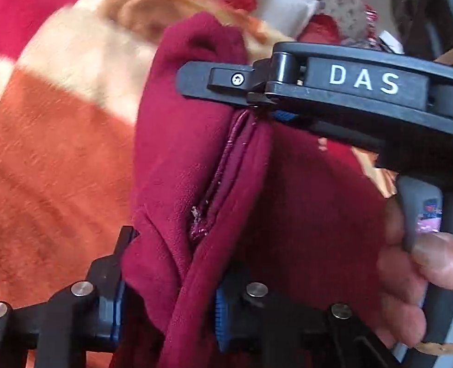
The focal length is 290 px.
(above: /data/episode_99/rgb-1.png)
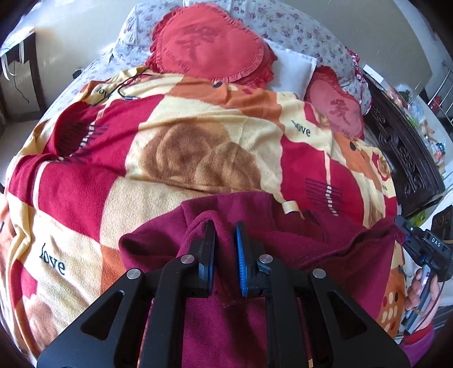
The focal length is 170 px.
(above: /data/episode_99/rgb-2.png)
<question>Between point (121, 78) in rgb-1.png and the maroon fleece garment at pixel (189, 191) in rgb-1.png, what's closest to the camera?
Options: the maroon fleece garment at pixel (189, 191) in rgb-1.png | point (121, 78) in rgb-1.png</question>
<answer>the maroon fleece garment at pixel (189, 191) in rgb-1.png</answer>
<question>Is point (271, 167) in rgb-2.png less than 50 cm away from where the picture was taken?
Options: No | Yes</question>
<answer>Yes</answer>
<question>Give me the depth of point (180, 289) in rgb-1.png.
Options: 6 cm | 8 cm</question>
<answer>8 cm</answer>
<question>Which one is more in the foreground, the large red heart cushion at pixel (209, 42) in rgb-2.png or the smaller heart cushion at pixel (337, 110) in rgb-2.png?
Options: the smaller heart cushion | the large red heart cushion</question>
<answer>the large red heart cushion</answer>
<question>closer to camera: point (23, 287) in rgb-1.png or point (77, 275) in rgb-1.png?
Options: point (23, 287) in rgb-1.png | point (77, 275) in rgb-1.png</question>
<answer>point (23, 287) in rgb-1.png</answer>
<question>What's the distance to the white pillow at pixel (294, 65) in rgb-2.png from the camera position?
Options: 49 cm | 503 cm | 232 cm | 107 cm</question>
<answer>49 cm</answer>
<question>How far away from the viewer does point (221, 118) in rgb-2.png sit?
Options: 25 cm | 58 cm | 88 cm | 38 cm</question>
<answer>25 cm</answer>
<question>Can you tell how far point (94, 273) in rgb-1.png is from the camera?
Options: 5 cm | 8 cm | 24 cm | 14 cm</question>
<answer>8 cm</answer>
